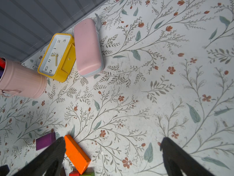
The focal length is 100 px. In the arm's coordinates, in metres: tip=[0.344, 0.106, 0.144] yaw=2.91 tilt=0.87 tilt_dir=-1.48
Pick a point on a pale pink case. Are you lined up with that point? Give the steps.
Pale pink case: at (87, 47)
Going straight down, the gripper lands at: (137, 132)
Gap right in the picture ≈ -0.114 m
Gap up in the picture ≈ 0.200 m
Picture right, in the arm's axes = (cos(yaw), sin(yaw)) = (cos(2.91), sin(2.91)) = (-0.973, 0.230)
Picture up, in the arm's axes = (-sin(yaw), cos(yaw)) = (-0.230, -0.973)
Move = gap right · picture right + gap up · picture up = -0.114 · (-0.973, 0.230) + 0.200 · (-0.230, -0.973) = (0.065, -0.221) m
Target = tip + move = (0.344, 0.106) + (0.065, -0.221) = (0.409, -0.115) m
Distance to move = √(0.065² + (-0.221)²) = 0.230 m
Lined up (within 0.02 m)? 0.230 ≥ 0.02, so no
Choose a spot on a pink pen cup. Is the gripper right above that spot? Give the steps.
Pink pen cup: at (19, 79)
Going straight down, the gripper lands at: (137, 132)
Gap right in the picture ≈ -0.314 m
Gap up in the picture ≈ 0.127 m
Picture right, in the arm's axes = (cos(yaw), sin(yaw)) = (cos(2.91), sin(2.91)) = (-0.973, 0.230)
Picture up, in the arm's axes = (-sin(yaw), cos(yaw)) = (-0.230, -0.973)
Move = gap right · picture right + gap up · picture up = -0.314 · (-0.973, 0.230) + 0.127 · (-0.230, -0.973) = (0.276, -0.196) m
Target = tip + move = (0.344, 0.106) + (0.276, -0.196) = (0.620, -0.090) m
Distance to move = √(0.276² + (-0.196)²) = 0.339 m
Lined up (within 0.02 m)? 0.339 ≥ 0.02, so no
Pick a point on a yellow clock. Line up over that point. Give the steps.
Yellow clock: at (57, 56)
Going straight down, the gripper lands at: (137, 132)
Gap right in the picture ≈ -0.241 m
Gap up in the picture ≈ 0.211 m
Picture right, in the arm's axes = (cos(yaw), sin(yaw)) = (cos(2.91), sin(2.91)) = (-0.973, 0.230)
Picture up, in the arm's axes = (-sin(yaw), cos(yaw)) = (-0.230, -0.973)
Move = gap right · picture right + gap up · picture up = -0.241 · (-0.973, 0.230) + 0.211 · (-0.230, -0.973) = (0.186, -0.261) m
Target = tip + move = (0.344, 0.106) + (0.186, -0.261) = (0.530, -0.155) m
Distance to move = √(0.186² + (-0.261)²) = 0.320 m
Lined up before the move (within 0.02 m)? 0.320 ≥ 0.02, so no
